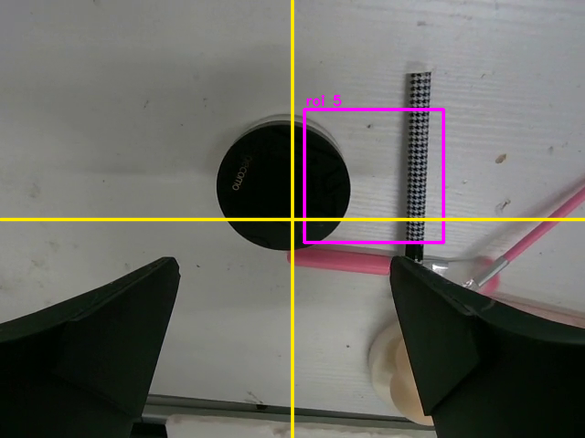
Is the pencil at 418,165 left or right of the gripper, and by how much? 6.7 cm to the right
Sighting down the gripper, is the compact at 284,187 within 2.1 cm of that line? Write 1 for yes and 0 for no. 1
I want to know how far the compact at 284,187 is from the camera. about 16.4 cm
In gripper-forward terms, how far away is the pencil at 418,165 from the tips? about 5.2 cm
